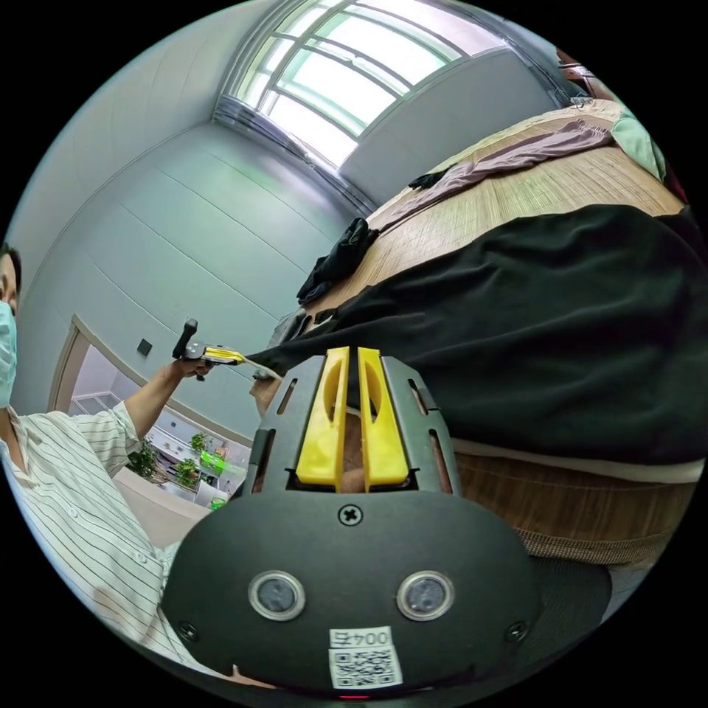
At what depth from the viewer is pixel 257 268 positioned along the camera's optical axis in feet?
6.116

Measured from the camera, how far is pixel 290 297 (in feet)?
6.763

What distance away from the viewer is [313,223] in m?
2.231

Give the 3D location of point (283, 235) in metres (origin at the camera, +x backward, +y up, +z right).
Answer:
(-2.024, 1.400, -0.805)

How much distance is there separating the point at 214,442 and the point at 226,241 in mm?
4647

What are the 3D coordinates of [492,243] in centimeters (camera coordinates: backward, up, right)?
(-24.8, 18.0, 21.6)

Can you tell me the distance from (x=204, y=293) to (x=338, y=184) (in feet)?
7.169

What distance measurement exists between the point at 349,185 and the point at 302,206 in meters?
0.714

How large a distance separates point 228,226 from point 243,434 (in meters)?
2.115

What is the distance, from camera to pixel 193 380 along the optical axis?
146.0cm

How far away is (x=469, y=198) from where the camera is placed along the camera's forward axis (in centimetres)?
44.5

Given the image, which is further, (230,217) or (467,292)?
(230,217)

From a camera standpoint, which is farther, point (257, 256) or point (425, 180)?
point (257, 256)

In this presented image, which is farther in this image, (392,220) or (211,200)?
(211,200)

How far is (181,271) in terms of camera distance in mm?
1431

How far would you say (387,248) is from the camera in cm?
70.4

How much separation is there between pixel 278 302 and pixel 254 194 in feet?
4.725

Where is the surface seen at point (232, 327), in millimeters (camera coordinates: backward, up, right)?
(-1727, 290, -1144)

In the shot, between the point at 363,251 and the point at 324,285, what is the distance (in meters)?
0.284

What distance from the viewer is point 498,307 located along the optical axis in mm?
210

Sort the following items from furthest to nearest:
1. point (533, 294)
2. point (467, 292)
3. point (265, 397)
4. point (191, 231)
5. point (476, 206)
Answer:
1. point (191, 231)
2. point (265, 397)
3. point (476, 206)
4. point (467, 292)
5. point (533, 294)

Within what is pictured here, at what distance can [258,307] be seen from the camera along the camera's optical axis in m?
1.873

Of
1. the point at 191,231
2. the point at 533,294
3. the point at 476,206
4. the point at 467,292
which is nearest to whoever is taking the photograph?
the point at 533,294
